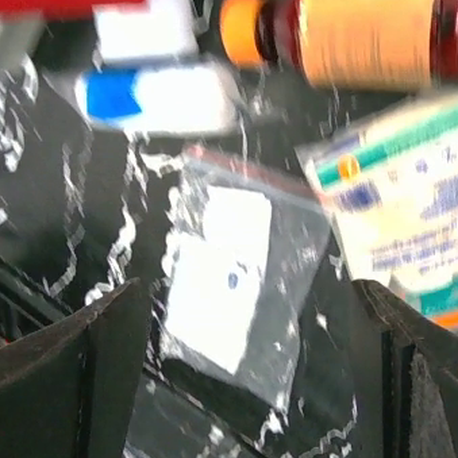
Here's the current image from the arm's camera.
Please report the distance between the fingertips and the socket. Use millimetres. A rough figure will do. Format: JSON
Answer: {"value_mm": null}
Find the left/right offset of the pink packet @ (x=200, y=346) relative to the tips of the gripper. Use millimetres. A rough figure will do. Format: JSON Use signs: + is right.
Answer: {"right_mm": null}
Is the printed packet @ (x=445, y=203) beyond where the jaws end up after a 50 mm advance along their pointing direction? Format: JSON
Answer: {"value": true}
